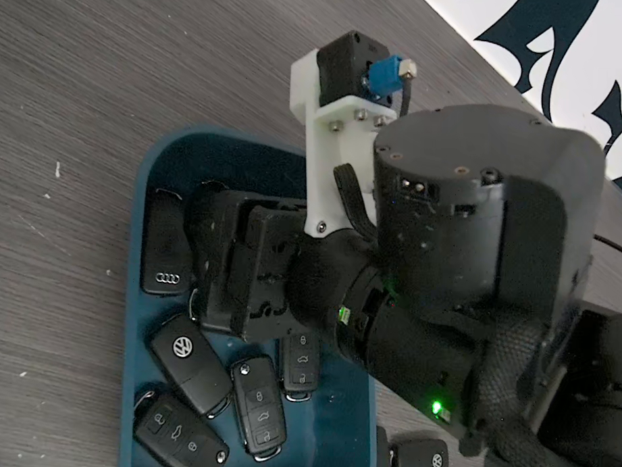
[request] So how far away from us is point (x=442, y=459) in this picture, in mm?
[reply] Estimated at 396 millimeters.
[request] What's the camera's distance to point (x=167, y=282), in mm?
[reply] Approximately 295 millimeters.
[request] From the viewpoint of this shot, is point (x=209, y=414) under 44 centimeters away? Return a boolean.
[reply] true
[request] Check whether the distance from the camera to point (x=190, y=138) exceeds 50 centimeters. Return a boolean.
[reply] false
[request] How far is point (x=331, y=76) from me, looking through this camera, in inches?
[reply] The depth is 8.9 inches.
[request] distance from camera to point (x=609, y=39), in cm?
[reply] Its depth is about 59.2 centimeters.
